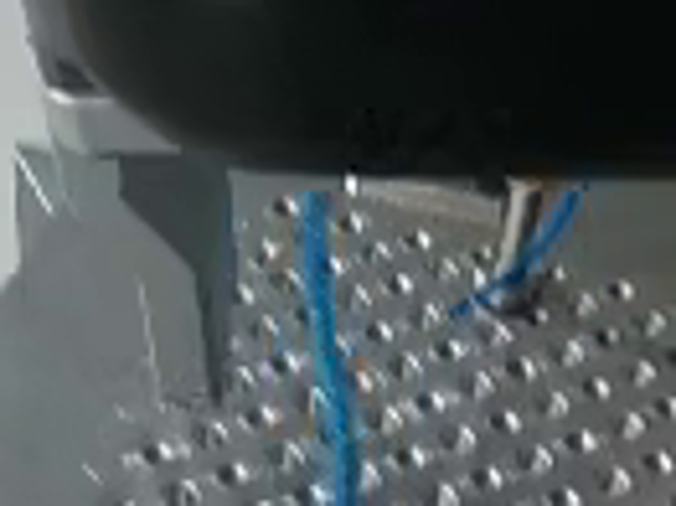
[request] Quick check: how far is the surface at (2, 410) from the surface at (425, 322)?
1: 11.6 centimeters
2: 6.7 centimeters
[reply] 1: 11.6 centimeters
[request] Quick check: how far is the surface at (467, 467) from the surface at (281, 296)?
1: 11.3 centimeters
2: 25.4 centimeters
3: 7.6 centimeters
4: 17.0 centimeters
[reply] 3: 7.6 centimeters
[request] Quick check: how far is the surface at (85, 425) from the surface at (528, 384)?
1: 11.6 centimeters
2: 7.7 centimeters
3: 3.4 centimeters
4: 5.1 centimeters
[reply] 1: 11.6 centimeters
